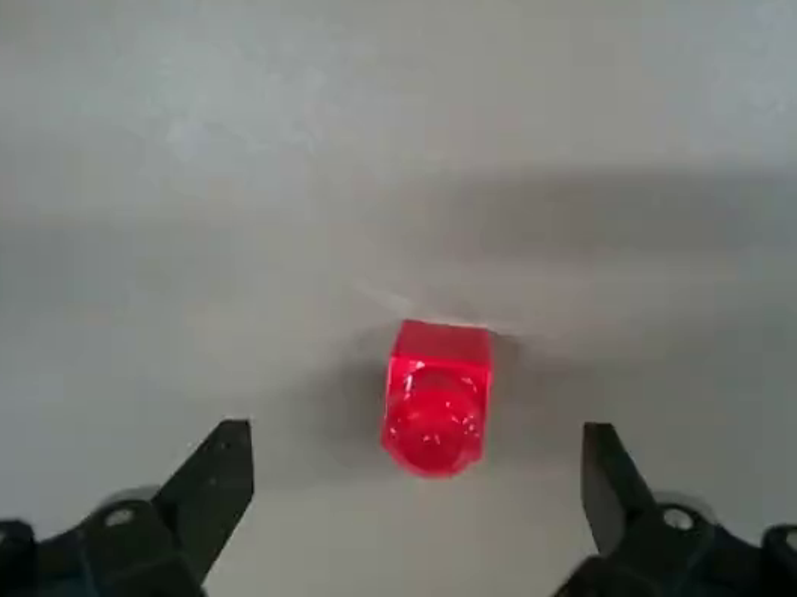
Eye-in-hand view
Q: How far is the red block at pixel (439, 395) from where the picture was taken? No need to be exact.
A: 16 centimetres or so.
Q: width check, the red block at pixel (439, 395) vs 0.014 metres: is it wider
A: yes
